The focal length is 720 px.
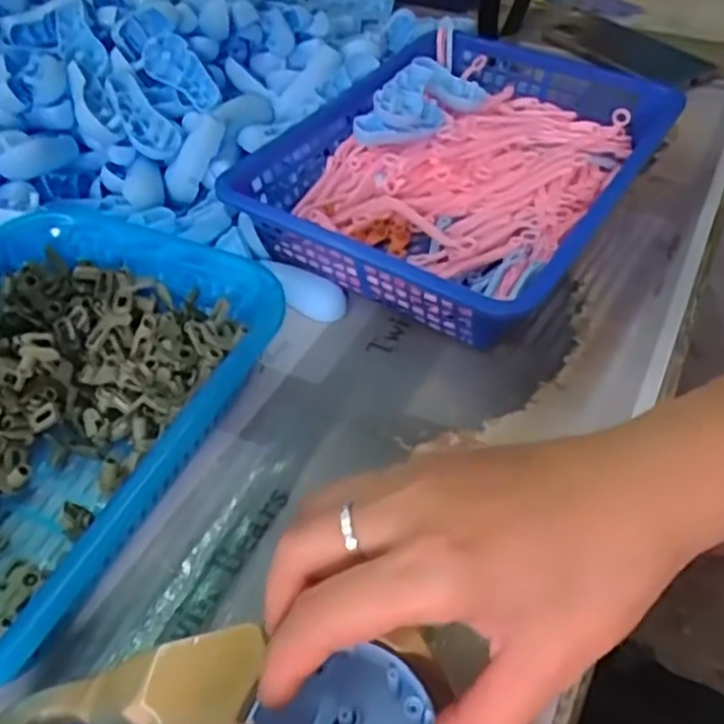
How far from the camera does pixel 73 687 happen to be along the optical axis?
0.269 m

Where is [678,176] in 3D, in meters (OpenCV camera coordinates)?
(0.243, -0.142, 0.550)

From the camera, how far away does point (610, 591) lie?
216mm

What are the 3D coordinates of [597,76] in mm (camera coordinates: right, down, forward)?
(179, -216, 543)

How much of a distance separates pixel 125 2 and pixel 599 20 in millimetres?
483

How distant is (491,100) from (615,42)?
0.781ft

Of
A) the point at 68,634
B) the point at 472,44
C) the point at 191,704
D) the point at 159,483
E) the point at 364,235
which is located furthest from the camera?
the point at 472,44

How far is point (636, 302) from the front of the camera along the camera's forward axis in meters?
0.458

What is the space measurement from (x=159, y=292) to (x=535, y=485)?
0.266 m

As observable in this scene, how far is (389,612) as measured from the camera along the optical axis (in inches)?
8.28

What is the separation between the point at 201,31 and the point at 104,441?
340 millimetres

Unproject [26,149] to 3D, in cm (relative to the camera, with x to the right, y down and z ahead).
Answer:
(-21.2, -13.4, 45.2)

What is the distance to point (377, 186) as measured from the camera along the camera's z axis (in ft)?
1.665

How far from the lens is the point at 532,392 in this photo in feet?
1.336

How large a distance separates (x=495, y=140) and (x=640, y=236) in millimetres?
130

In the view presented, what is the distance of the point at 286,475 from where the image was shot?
0.371 m

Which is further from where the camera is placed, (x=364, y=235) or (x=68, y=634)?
(x=364, y=235)

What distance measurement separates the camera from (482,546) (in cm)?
20.7

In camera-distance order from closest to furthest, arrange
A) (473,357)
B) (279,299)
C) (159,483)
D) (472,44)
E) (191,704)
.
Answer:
(191,704), (159,483), (279,299), (473,357), (472,44)

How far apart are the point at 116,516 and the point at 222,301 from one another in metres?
0.130

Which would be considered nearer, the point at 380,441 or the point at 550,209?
the point at 380,441

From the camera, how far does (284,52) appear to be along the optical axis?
0.551 meters

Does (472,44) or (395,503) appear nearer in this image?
(395,503)
